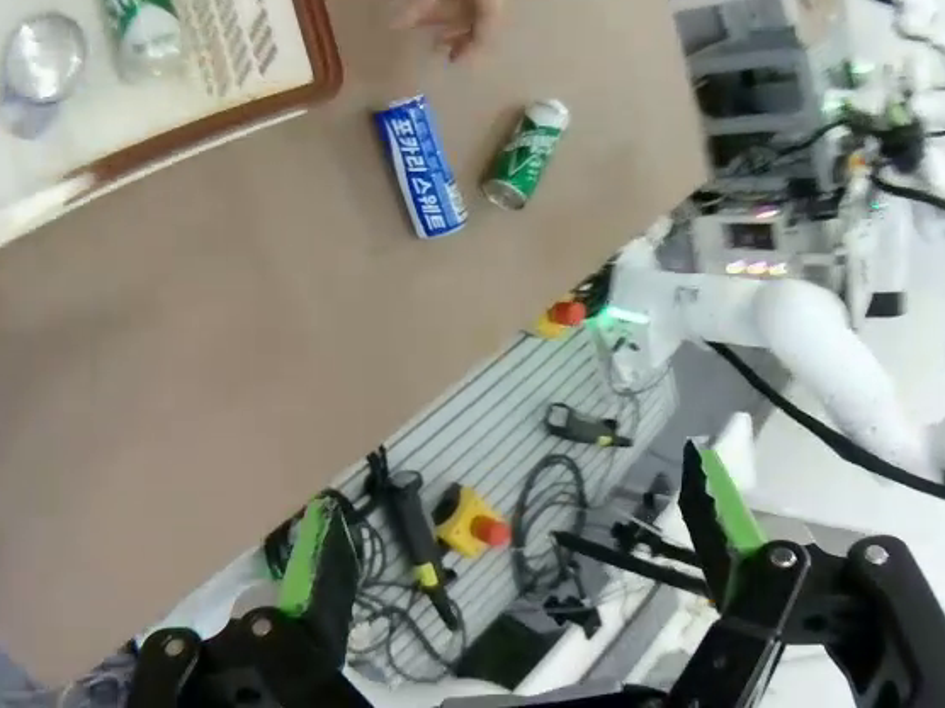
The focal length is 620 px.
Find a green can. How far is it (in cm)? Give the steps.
Position in the image: (522, 151)
Edge pixels: (505, 142), (548, 163)
Size in the image = √((548 − 505)² + (163 − 142)²) = 48 px
True size ≈ 5.2 cm
Distance = focal length × true size ÷ size in the image = 620 × 5.2 ÷ 48 = 67.2 cm
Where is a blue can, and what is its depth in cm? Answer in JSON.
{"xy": [422, 167], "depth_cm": 55.5}
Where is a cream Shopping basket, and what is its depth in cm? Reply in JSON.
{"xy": [293, 12], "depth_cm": 29.6}
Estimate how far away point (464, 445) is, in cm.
87.4
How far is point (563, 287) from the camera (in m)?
0.778
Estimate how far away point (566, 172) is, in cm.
76.4
